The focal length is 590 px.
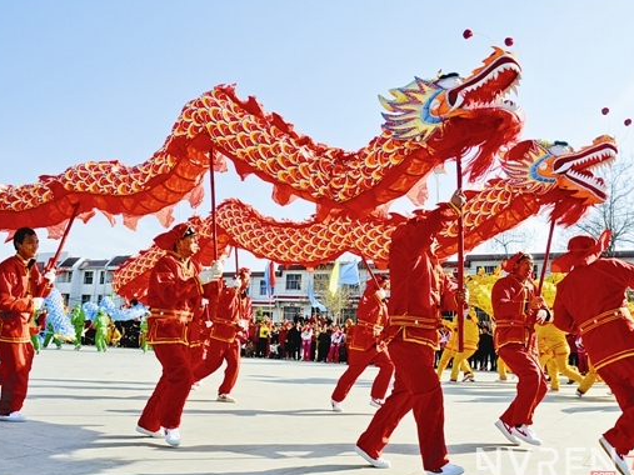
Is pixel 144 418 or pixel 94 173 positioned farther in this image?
pixel 94 173

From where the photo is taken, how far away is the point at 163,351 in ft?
15.4

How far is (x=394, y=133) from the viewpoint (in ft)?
15.4

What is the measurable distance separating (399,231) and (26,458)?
9.28 feet

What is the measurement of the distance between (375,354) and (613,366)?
127 inches

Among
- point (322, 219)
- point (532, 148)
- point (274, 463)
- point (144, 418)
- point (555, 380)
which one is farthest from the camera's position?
point (555, 380)

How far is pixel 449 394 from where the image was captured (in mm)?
9007

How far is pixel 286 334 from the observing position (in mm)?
20617

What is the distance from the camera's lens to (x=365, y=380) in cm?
1169

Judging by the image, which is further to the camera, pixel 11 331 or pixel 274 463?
pixel 11 331

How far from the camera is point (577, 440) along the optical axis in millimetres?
5038

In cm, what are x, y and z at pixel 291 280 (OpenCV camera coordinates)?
(-178, 309, 4258)

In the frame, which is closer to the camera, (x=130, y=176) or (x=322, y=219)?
(x=130, y=176)

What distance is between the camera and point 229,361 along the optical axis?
7.53m

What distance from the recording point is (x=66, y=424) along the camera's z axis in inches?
209

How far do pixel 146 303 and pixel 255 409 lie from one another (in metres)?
2.34

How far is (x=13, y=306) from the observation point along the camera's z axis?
5.22 metres

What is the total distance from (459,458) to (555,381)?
6.58 m

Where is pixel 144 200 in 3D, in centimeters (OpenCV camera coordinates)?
(-189, -40, 657)

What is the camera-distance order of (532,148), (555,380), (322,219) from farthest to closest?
(555,380) → (322,219) → (532,148)

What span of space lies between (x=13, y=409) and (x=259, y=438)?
2193 millimetres

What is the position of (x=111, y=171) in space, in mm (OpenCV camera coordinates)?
(-2225, -713, 6528)

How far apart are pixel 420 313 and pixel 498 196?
2990 mm
